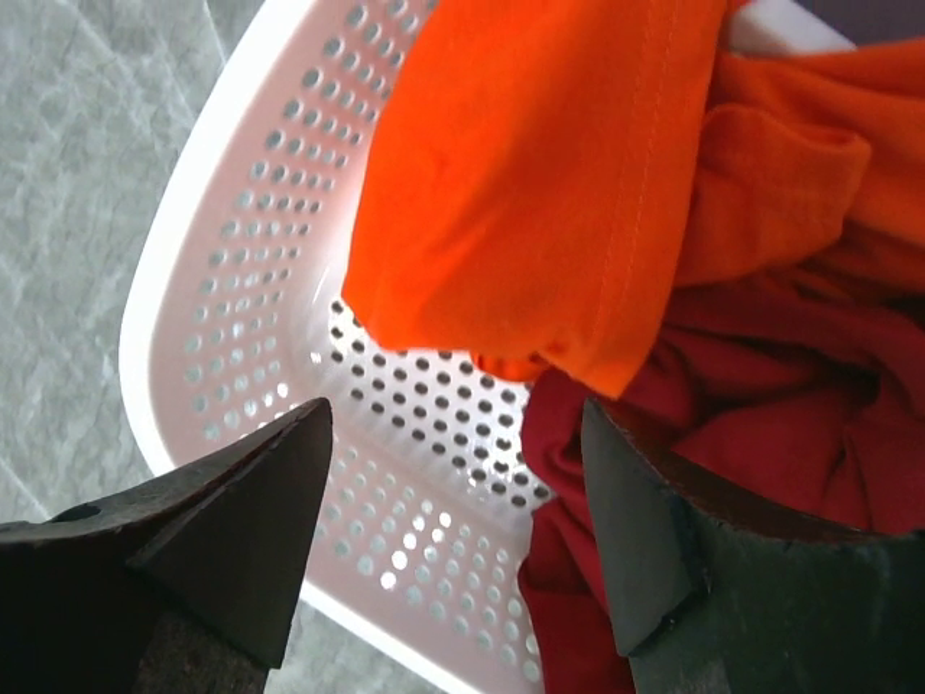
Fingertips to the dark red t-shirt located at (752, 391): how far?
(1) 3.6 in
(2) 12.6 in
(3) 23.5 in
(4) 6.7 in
1
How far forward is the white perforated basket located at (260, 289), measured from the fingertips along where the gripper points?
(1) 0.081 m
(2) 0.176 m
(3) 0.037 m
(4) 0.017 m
1
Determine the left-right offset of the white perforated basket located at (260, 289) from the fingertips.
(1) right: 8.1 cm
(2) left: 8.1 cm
2
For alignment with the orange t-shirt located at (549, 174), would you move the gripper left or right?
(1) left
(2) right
2
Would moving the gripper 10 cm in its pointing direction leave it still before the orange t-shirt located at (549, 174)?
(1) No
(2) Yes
1
